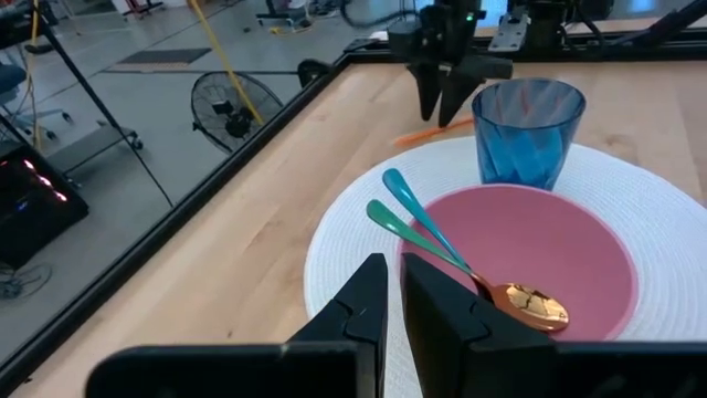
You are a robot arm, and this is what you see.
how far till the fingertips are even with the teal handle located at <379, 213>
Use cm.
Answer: Roughly 15.3 centimeters
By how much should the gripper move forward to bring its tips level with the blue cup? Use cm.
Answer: Roughly 24.8 centimeters
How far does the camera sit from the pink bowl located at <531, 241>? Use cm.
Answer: Roughly 28.8 centimeters
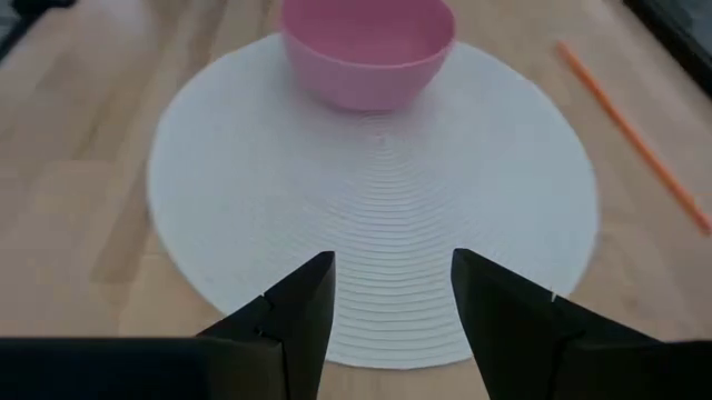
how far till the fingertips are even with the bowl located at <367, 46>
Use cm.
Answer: Roughly 30.0 centimeters
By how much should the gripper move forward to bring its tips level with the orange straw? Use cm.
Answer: Roughly 18.8 centimeters
